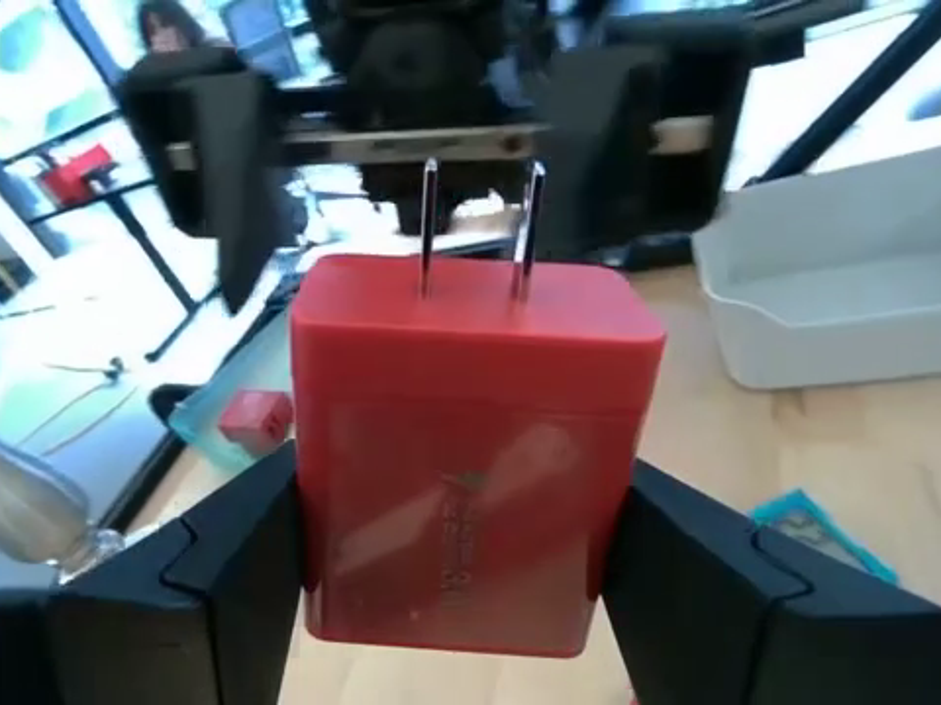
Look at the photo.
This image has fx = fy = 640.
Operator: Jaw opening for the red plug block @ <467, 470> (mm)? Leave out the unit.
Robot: 43
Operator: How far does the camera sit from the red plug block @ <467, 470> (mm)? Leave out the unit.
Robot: 82
